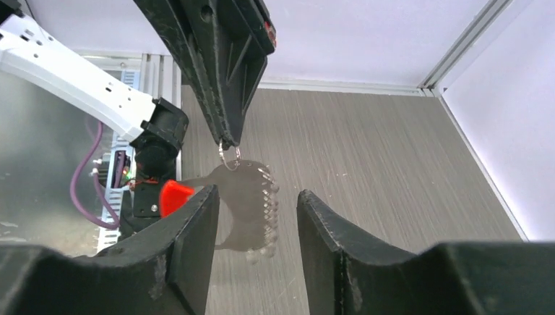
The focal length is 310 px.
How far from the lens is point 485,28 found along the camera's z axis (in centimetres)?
79.4

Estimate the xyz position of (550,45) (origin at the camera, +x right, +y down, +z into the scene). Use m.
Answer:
(0.566, -0.231, 0.671)

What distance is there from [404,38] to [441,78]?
0.677ft

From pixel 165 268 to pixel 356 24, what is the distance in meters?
0.795

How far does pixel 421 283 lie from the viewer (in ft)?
0.132

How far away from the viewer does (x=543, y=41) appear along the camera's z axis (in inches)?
26.88

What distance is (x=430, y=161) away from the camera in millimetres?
751

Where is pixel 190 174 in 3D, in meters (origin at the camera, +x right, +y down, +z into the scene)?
(-0.163, 0.033, 0.580)

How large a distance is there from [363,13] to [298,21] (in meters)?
0.153

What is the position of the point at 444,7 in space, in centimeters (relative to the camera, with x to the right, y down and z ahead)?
(39.6, -35.6, 75.7)

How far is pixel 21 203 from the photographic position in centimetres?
47.2

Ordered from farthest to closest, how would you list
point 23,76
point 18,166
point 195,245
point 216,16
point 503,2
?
1. point 503,2
2. point 18,166
3. point 23,76
4. point 216,16
5. point 195,245

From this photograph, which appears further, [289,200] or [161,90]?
[161,90]

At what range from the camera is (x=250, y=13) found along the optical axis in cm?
21.2

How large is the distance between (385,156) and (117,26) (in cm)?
65.4

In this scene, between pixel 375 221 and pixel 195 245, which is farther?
pixel 375 221

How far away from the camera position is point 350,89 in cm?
83.7

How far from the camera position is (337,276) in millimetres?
68

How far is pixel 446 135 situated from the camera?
818 millimetres

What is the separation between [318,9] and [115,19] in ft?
1.436

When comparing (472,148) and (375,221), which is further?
(472,148)

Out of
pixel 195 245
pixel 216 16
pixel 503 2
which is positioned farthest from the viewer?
pixel 503 2

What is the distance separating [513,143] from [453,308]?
2.884 ft
